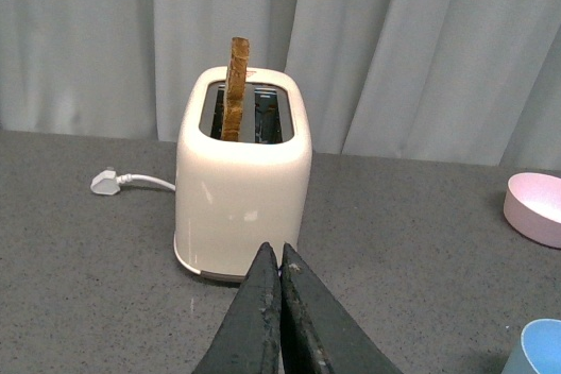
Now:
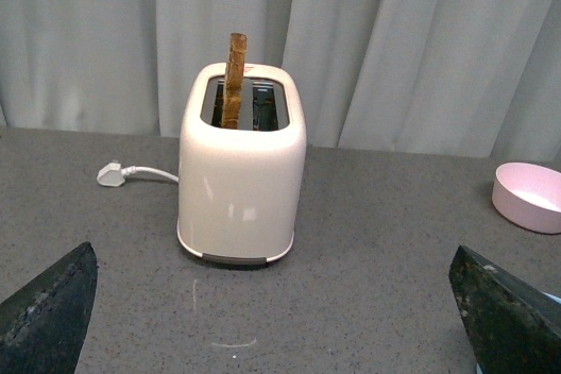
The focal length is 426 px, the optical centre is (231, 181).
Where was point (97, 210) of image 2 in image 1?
[90, 221]
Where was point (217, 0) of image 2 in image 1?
[218, 0]
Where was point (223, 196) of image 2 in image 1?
[223, 212]
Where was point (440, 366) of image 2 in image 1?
out of view
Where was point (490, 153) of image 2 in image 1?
[500, 160]
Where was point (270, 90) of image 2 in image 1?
[273, 97]
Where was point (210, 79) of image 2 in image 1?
[210, 84]
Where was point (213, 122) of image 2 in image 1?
[212, 132]
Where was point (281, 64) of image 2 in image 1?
[284, 67]
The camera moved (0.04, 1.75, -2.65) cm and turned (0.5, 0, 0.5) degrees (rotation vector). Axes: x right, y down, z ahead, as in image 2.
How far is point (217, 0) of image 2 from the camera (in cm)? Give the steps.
Same point in image 1: (218, 0)
Lens distortion: small
Without the rotation = (218, 0) rotated by (-0.5, 0, -0.5) degrees = (216, 4)
Parallax in y = 4 - 0 = 4 px, too small to triangulate
Estimated depth ≈ 60.1 cm
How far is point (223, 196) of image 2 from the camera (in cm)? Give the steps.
Same point in image 1: (223, 212)
Lens distortion: small
Without the rotation = (223, 212) rotated by (-0.5, 0, -0.5) degrees = (223, 216)
Parallax in y = 216 - 196 = 20 px
Pixels from centre = 216 - 181 = 35 px
Depth = (focal length × move down - pixels from centre × move ahead) / parallax = (426 × 1.75 - 35 × (-2.65)) / 20 = (745.5 - (-92.75)) / 20 = 838.25 / 20 = 41.9 cm
